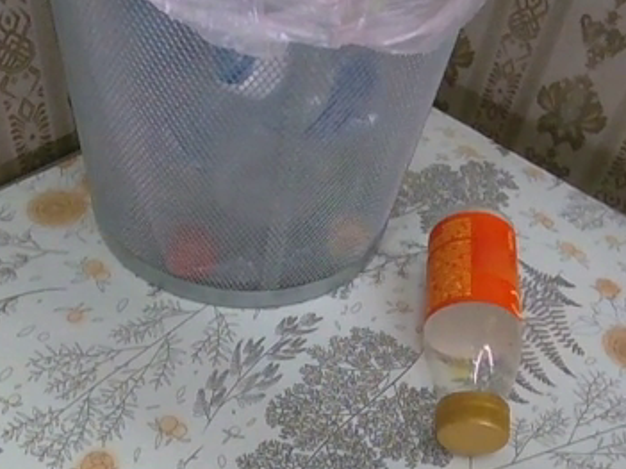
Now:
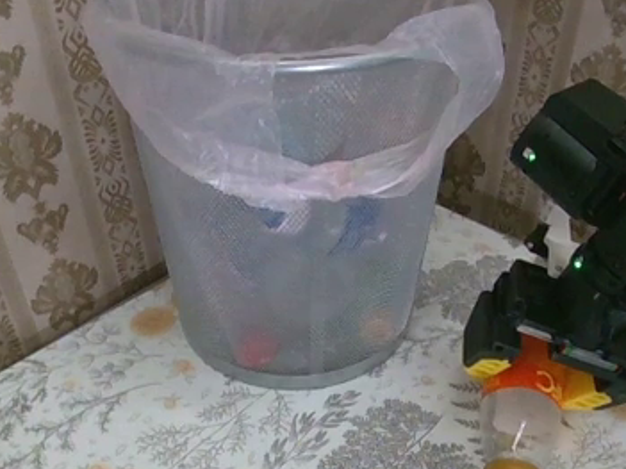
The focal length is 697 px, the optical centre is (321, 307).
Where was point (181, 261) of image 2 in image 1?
[99, 126]
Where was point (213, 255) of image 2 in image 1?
[144, 119]
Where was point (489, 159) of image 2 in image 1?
[480, 47]
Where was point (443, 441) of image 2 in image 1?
[423, 384]
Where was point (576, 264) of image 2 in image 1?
moved
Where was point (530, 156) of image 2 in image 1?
moved
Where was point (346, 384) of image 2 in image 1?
[305, 305]
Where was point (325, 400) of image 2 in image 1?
[277, 324]
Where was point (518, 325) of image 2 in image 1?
moved
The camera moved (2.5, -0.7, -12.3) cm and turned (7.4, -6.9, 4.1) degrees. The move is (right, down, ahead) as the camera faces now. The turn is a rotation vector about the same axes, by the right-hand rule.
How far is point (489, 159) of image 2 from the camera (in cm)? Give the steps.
In image 1: (480, 47)
Lens distortion: small
With the camera's turn undone = (480, 47) rotated by (-7.4, 6.9, -4.1) degrees = (547, 125)
Disparity in x = 547 - 489 = 58 px
Pixels from centre = 547 - 321 = 226 px
Depth = (focal length · move right - pixels from centre · move ahead) / disparity = (697 · 2.5 - 226 · (-12.3)) / 58 = (1742.5 - (-2779.8)) / 58 = 4522.3 / 58 = 78.0 cm
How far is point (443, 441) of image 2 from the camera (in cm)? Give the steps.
In image 1: (423, 384)
Lens distortion: small
With the camera's turn undone = (423, 384) rotated by (-7.4, 6.9, -4.1) degrees = (523, 469)
Disparity in x = 523 - 443 = 80 px
Pixels from centre = 523 - 321 = 202 px
Depth = (focal length · move right - pixels from centre · move ahead) / disparity = (697 · 2.5 - 202 · (-12.3)) / 80 = (1742.5 - (-2484.6)) / 80 = 4227.1 / 80 = 52.8 cm
